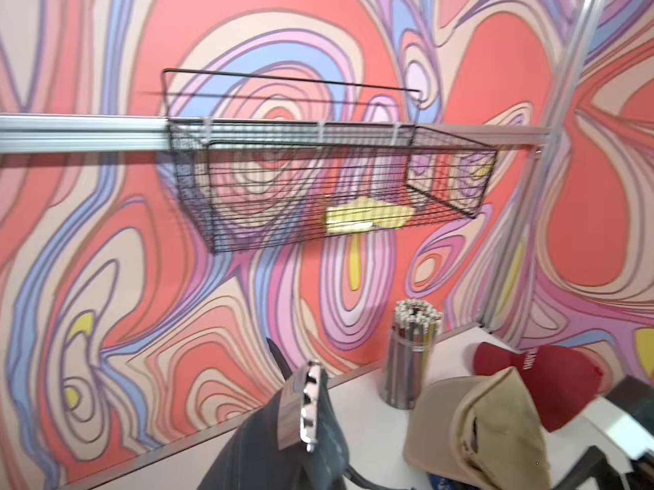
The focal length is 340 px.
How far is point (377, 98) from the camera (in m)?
0.526
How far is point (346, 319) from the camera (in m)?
0.691
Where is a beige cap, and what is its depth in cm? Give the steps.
Location: (476, 439)
Opposite edges: (405, 459), (542, 432)
Size in the image = √((542 − 405)² + (459 − 432)²) = 140 px
Physical size ≈ 23.1 cm
Depth = focal length × physical size ÷ size in the image = 340 × 23.1 ÷ 140 = 56.1 cm
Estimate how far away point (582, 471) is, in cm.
31.4
